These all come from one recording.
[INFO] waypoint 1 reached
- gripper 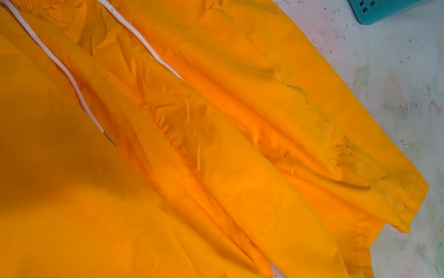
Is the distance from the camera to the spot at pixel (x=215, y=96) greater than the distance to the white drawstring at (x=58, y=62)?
yep
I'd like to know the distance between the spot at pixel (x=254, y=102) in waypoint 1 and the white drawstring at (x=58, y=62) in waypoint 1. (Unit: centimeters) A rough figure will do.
22
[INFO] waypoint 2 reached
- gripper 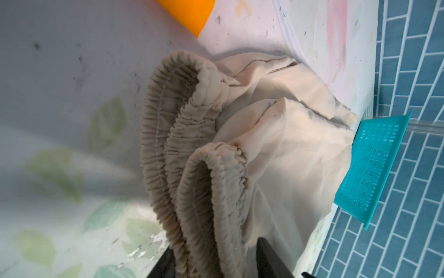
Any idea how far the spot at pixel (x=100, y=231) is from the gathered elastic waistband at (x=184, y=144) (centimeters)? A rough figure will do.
8
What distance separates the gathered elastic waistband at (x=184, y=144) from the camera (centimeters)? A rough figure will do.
10
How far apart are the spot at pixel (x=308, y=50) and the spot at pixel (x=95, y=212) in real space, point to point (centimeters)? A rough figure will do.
28
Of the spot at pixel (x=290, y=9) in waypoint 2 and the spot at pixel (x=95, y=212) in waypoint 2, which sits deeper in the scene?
spot at pixel (x=290, y=9) in waypoint 2
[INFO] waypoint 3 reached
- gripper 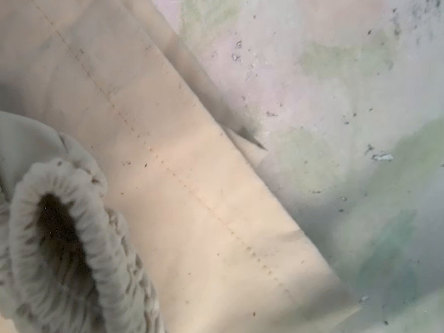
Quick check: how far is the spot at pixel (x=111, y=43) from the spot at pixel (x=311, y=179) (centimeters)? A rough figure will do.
12
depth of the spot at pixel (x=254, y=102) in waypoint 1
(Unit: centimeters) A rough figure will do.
30
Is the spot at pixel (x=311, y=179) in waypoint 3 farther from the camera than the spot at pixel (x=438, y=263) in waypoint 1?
nope
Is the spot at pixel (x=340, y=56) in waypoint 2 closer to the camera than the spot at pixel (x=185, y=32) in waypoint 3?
nope
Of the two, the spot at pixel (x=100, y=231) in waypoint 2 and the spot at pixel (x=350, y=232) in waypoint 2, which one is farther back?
spot at pixel (x=350, y=232) in waypoint 2
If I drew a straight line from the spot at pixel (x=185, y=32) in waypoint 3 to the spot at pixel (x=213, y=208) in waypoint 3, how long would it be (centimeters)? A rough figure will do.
8
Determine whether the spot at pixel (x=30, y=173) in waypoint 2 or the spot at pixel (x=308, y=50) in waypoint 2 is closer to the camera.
spot at pixel (x=30, y=173) in waypoint 2
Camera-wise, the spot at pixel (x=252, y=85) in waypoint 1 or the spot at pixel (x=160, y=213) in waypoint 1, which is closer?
spot at pixel (x=160, y=213) in waypoint 1
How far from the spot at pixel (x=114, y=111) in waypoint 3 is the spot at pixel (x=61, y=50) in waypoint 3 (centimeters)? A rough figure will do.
3
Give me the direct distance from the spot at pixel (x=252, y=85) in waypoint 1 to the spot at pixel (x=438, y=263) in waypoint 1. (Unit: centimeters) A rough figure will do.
41
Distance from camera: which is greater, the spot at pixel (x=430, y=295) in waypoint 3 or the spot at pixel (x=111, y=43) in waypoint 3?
spot at pixel (x=430, y=295) in waypoint 3
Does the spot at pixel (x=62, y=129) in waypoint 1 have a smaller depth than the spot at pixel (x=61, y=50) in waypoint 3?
nope
